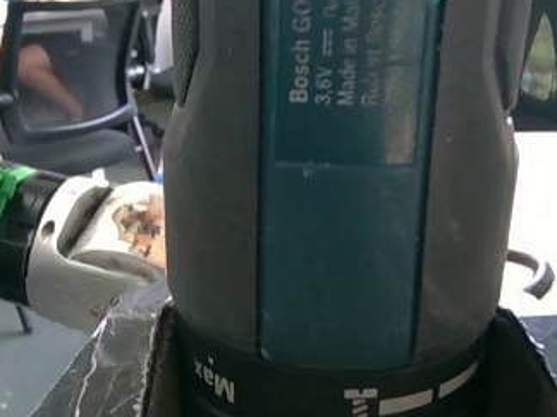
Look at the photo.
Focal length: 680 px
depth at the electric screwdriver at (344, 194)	6.3 cm
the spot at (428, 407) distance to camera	7.2 cm
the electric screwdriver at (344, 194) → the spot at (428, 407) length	2.7 cm
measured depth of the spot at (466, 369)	7.4 cm
